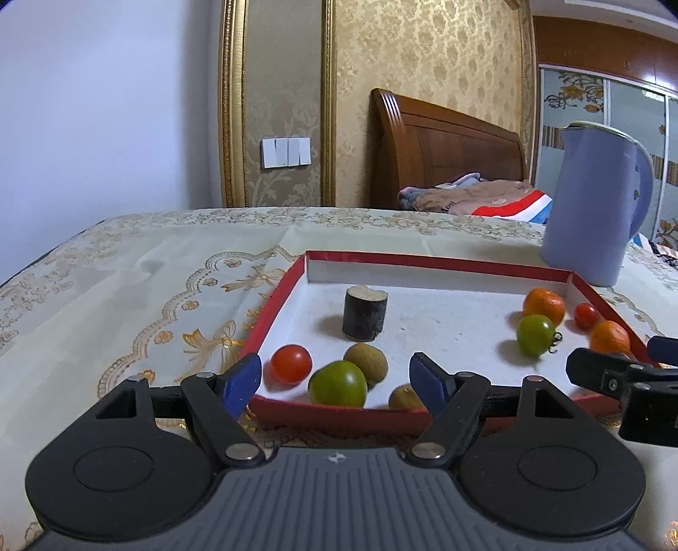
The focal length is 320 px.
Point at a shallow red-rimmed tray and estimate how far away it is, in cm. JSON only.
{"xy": [455, 310], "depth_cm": 28.5}
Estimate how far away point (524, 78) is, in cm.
200.9
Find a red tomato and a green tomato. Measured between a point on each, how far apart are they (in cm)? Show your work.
Red tomato: at (290, 366), depth ≈ 19.2 cm
Green tomato: at (340, 383), depth ≈ 16.8 cm
Difference across the image ≈ 3.0 cm
Depth difference = 19.2 − 16.8 = 2.4 cm
Total distance = √(difference across the image² + depth difference²) = √(3.0² + 2.4²) = 3.8 cm
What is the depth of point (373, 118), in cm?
114.3
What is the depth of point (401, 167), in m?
1.14
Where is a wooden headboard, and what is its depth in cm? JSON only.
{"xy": [432, 144], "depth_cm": 128.8}
